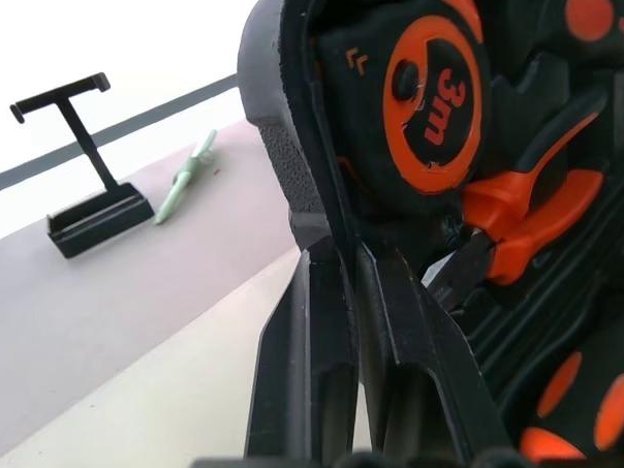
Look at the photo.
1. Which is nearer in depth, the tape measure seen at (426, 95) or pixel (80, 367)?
The tape measure seen at (426, 95).
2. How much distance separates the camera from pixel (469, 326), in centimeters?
14.0 cm.
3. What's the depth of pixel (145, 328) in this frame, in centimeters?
25.9 cm.
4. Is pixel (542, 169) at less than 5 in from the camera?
Nope.
